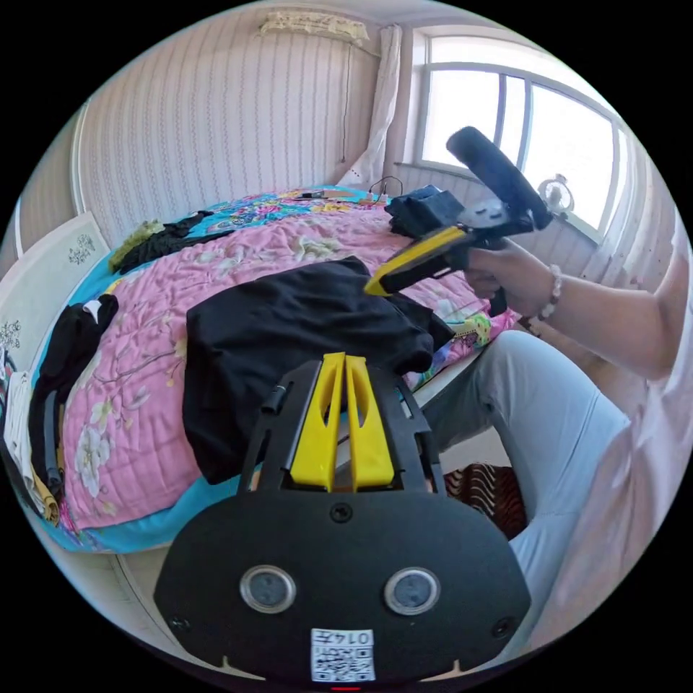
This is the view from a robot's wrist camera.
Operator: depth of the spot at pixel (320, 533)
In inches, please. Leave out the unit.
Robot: 1.6
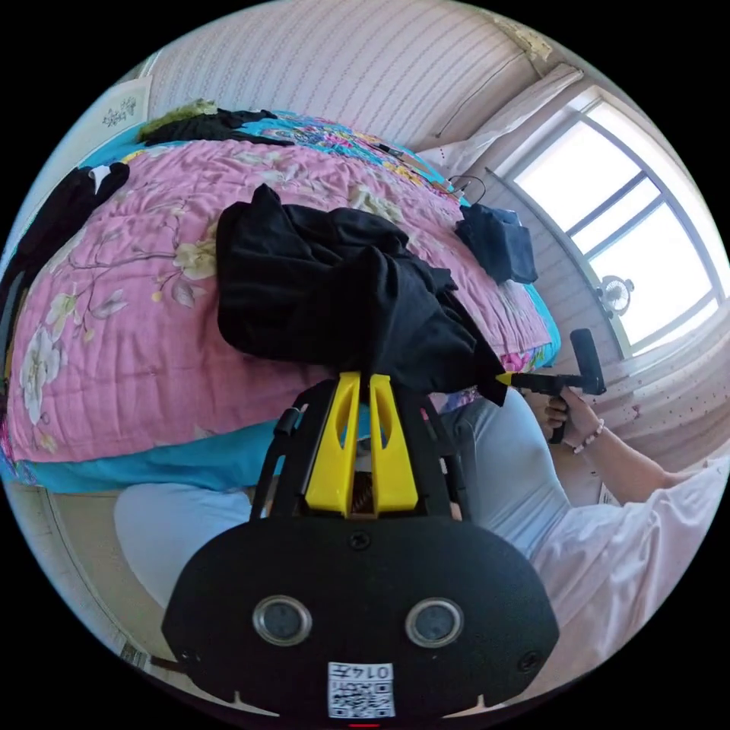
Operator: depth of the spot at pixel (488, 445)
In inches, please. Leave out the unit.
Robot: 21.0
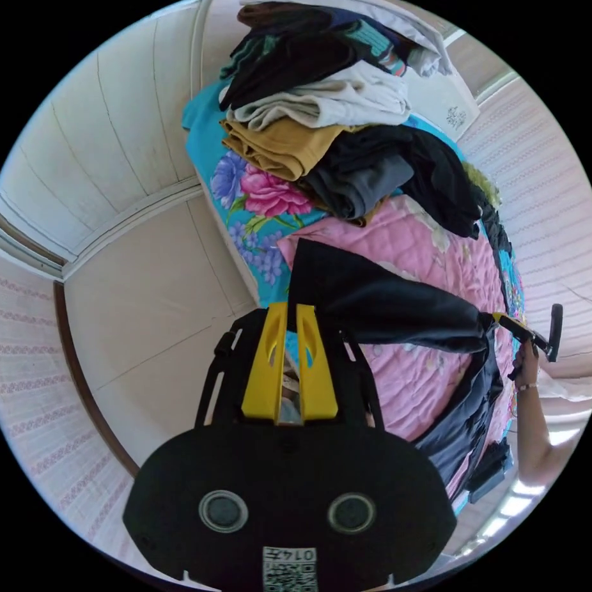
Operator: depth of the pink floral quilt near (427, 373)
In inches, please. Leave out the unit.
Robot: 14.6
